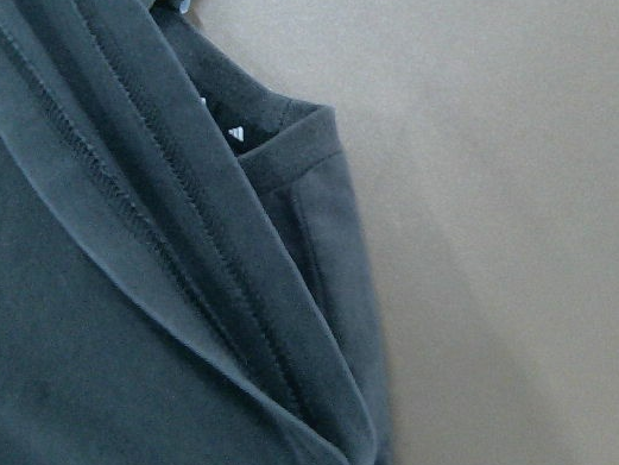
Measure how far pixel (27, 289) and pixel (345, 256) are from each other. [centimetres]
10.9
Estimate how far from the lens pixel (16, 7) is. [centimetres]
18.1
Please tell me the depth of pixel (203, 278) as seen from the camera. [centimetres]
17.3
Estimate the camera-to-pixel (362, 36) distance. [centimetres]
19.3
